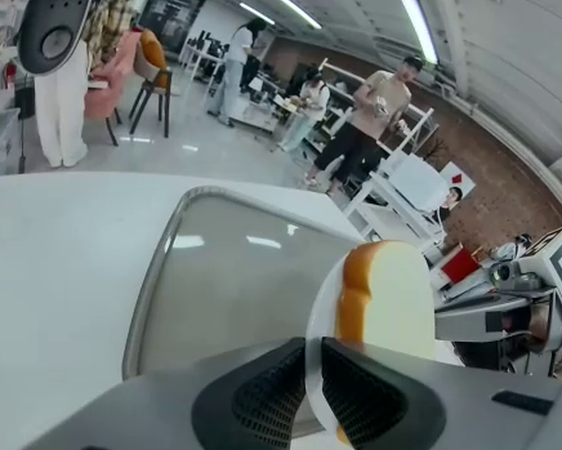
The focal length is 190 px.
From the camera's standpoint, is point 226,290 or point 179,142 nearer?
point 226,290

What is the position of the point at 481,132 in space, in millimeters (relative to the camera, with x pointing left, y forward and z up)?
(-3411, 2210, 1771)

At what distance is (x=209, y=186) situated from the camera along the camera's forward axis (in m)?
0.258

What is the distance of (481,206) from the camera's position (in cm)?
230.3

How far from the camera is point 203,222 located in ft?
0.702

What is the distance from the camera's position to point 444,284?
235.0cm

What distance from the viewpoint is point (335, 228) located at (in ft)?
1.170

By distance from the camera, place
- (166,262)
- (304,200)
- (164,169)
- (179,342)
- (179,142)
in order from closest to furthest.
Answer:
(179,342)
(166,262)
(304,200)
(164,169)
(179,142)

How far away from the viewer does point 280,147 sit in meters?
3.257

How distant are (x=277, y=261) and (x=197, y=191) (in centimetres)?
13.1

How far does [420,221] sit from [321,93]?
245.5 cm

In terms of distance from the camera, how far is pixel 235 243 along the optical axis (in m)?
0.216

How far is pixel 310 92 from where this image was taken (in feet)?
8.393

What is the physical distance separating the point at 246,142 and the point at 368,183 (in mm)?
2051

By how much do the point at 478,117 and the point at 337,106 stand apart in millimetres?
2830

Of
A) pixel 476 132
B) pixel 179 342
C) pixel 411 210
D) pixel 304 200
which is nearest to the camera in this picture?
pixel 179 342

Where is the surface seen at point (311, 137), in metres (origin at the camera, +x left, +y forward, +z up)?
(-0.628, 4.161, 1.969)

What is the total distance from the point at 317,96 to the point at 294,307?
311.3cm

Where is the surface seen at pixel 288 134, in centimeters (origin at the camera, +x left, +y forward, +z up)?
(-8.8, 319.2, 153.1)

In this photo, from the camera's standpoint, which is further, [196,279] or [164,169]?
[164,169]

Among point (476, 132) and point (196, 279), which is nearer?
point (196, 279)

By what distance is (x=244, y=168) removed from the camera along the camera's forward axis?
2149mm

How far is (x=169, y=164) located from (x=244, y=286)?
1762 millimetres
